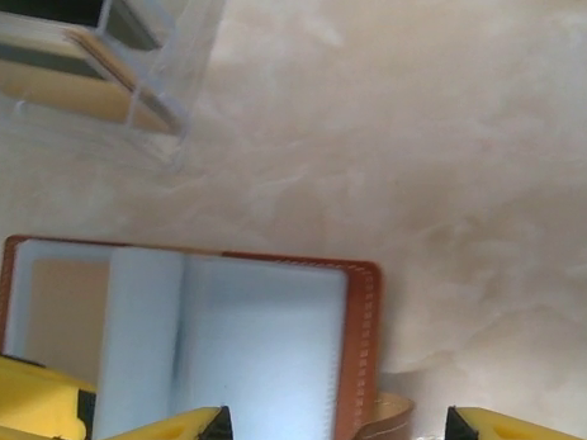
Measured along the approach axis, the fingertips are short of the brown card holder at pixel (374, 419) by 4.6 cm.
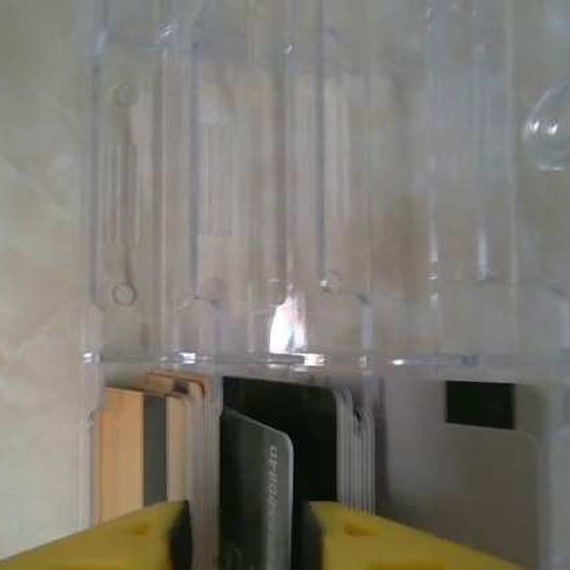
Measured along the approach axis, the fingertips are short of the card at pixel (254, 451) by 1.3 cm.
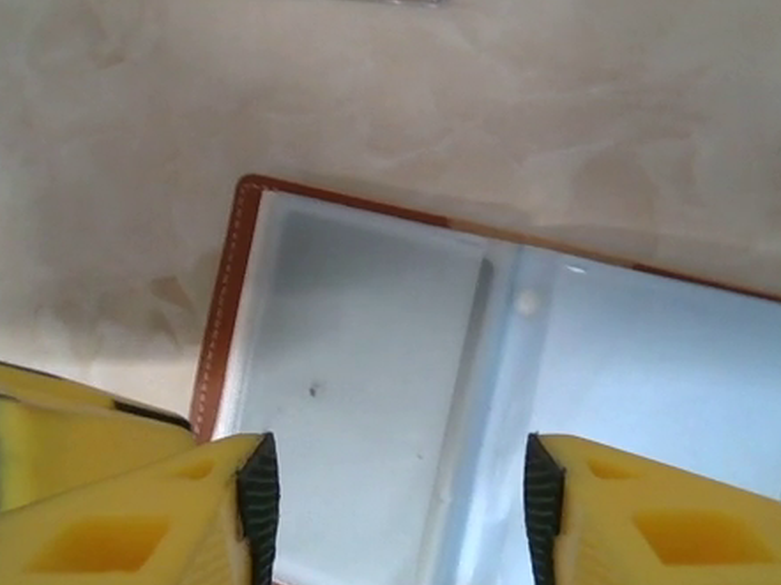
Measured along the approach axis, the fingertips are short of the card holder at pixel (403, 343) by 6.7 cm.
